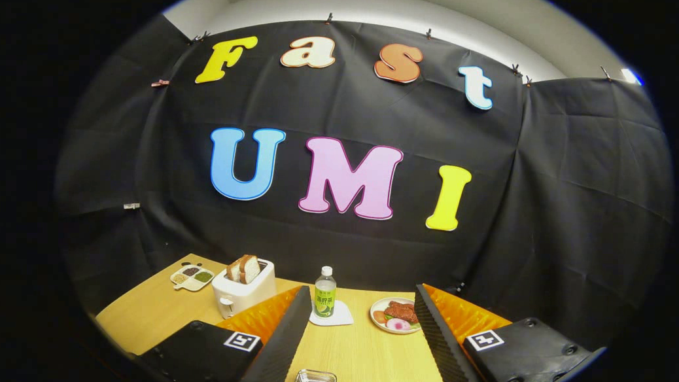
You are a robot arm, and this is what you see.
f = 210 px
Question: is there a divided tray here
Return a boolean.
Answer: True

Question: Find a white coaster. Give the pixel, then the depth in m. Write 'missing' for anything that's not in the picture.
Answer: column 335, row 317, 0.562 m

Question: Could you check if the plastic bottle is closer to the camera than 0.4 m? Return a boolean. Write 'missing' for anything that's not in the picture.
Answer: False

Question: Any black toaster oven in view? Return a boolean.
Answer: False

